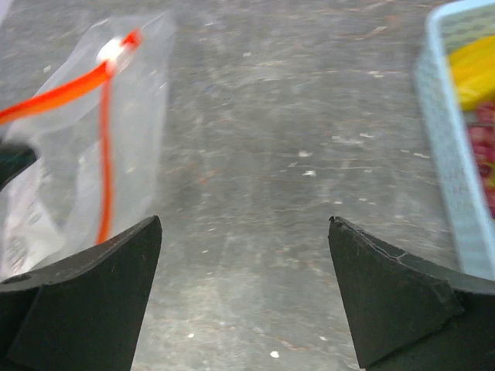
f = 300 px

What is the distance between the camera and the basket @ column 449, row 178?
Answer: 28.3 centimeters
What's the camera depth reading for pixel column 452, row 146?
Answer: 26.0 centimeters
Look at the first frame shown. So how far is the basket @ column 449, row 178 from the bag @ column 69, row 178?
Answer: 46.7 centimeters
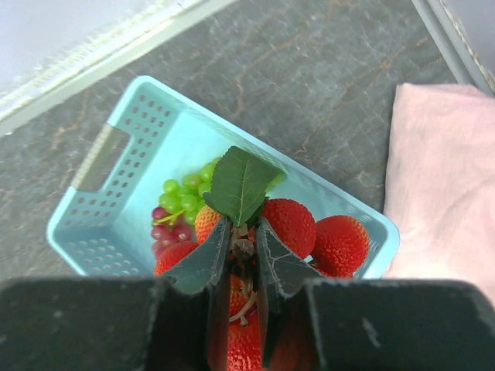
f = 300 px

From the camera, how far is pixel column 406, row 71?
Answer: 31.4 centimeters
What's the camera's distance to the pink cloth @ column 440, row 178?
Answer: 26.8 centimeters
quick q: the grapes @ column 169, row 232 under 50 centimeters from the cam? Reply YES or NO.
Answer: YES
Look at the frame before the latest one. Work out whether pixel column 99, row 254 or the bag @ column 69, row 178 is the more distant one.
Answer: the bag @ column 69, row 178
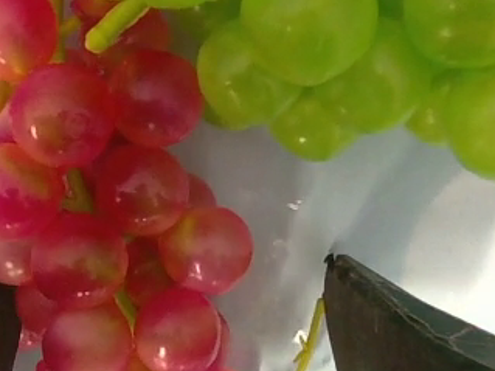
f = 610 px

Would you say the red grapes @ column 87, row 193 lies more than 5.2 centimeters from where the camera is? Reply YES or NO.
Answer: YES
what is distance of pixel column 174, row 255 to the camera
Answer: 11.7 centimeters
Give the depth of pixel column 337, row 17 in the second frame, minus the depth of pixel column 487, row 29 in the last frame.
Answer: 26.1 centimeters
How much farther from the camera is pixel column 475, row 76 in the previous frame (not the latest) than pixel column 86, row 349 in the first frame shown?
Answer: 21.8 centimeters
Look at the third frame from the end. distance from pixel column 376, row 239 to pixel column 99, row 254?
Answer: 9.7 centimeters
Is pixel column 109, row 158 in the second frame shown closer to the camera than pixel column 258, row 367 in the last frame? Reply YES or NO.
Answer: NO
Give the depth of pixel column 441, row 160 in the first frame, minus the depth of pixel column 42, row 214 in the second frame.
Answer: -14.4 centimeters
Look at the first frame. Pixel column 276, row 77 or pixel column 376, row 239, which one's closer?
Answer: pixel column 376, row 239
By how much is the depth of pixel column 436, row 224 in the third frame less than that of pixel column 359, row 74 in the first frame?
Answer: 21.6 centimeters
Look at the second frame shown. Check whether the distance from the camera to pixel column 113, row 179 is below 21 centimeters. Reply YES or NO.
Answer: NO
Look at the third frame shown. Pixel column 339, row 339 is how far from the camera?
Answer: 13.9 centimeters
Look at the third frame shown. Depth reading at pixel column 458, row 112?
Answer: 9.0 centimeters
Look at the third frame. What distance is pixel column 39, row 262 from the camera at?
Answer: 10.5 centimeters
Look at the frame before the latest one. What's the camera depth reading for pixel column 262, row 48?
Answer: 36.6 centimeters
